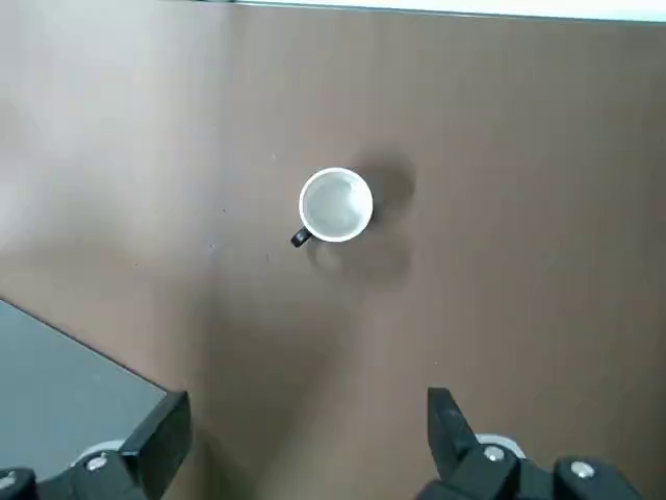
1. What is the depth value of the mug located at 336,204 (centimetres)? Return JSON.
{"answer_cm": 59.7}
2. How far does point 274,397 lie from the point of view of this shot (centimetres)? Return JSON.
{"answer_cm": 62.0}
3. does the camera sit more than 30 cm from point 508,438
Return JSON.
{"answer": true}
